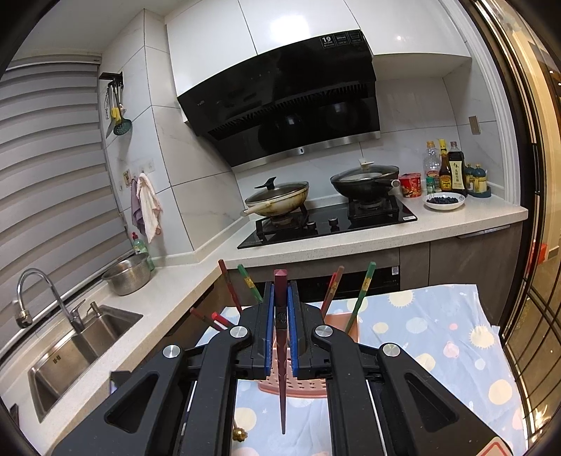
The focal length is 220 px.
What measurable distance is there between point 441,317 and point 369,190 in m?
0.60

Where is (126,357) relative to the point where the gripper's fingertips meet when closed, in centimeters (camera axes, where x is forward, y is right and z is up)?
(24.9, -39.4, -27.2)

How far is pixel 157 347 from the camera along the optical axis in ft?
1.62

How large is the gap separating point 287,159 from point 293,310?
1.23m

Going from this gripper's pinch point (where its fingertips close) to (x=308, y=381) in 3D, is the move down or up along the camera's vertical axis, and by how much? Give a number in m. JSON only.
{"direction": "down", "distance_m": 0.190}

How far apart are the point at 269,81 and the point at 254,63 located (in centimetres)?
10.8

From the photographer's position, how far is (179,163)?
0.88 metres

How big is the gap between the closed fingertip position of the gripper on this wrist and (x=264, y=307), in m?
0.04

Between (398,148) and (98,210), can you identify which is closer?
(98,210)

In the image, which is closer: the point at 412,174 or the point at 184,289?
the point at 184,289

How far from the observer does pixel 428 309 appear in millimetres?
385

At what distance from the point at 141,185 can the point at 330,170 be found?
993 millimetres

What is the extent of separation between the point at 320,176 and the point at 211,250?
0.72m

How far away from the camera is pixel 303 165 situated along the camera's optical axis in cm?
121.2

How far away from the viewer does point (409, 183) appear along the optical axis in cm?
94.4

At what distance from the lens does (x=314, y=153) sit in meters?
1.17

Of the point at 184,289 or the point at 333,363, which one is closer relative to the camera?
the point at 333,363

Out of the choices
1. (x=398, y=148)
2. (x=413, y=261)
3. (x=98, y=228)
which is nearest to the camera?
(x=413, y=261)

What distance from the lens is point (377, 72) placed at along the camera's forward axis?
77.4cm

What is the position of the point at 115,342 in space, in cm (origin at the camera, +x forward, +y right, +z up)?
(44.0, -48.9, -31.3)

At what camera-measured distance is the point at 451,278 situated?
2.105 ft

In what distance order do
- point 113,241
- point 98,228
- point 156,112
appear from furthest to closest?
point 113,241, point 98,228, point 156,112

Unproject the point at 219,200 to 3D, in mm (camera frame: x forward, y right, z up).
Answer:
(1149, -343, 194)

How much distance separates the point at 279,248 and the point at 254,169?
0.68 metres

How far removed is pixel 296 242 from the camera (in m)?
0.84

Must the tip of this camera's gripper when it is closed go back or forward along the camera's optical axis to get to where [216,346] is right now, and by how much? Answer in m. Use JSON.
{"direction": "back", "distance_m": 0.062}

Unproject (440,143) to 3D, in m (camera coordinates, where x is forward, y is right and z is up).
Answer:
(0.798, 0.794, 0.461)
